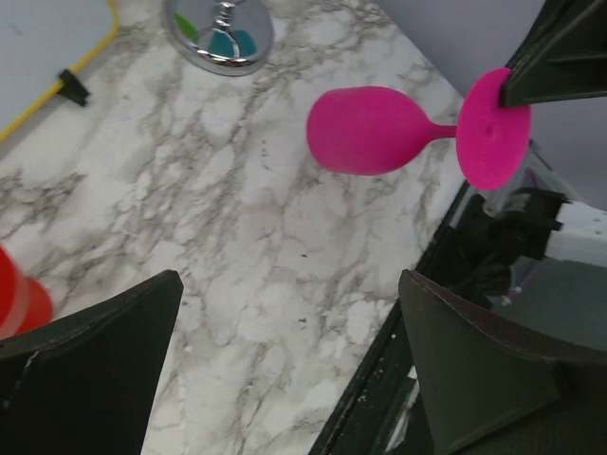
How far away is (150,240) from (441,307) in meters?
0.355

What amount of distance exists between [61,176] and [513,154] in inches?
16.11

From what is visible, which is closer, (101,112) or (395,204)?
(101,112)

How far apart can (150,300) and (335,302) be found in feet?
1.188

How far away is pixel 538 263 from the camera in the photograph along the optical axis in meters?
0.648

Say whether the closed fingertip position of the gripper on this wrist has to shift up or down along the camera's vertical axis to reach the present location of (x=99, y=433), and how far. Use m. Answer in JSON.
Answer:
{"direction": "down", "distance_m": 0.032}

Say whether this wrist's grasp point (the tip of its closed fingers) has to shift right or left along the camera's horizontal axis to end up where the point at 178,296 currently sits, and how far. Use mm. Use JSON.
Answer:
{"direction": "left", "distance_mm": 45}

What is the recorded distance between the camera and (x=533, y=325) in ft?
1.979

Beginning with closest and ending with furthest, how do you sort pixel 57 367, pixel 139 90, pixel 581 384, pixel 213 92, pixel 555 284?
pixel 581 384 < pixel 57 367 < pixel 139 90 < pixel 213 92 < pixel 555 284

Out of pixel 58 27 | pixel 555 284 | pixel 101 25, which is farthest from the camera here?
pixel 555 284

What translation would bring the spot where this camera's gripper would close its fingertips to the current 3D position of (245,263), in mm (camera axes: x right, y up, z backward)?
(-65, -18, -283)

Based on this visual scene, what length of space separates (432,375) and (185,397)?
326mm

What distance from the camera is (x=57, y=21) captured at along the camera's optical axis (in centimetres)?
35.4

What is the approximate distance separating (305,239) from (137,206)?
200mm

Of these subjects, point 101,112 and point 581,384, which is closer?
point 581,384

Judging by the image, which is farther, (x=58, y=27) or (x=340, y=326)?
(x=340, y=326)

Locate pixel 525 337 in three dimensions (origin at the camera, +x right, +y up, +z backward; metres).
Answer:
(0.048, -0.023, -0.080)

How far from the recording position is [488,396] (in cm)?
7.9

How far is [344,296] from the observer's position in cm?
47.5

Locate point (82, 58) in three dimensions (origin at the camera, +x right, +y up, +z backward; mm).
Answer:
(-234, 182, -384)

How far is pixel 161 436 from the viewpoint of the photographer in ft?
1.162

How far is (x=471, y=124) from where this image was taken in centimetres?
22.4

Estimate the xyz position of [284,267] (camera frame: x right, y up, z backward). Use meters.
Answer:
(-0.027, -0.043, -0.450)

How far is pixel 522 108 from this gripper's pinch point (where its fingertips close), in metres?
0.203

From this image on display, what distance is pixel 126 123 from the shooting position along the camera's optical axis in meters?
0.415

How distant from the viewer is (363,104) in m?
0.299

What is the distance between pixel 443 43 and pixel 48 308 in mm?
711
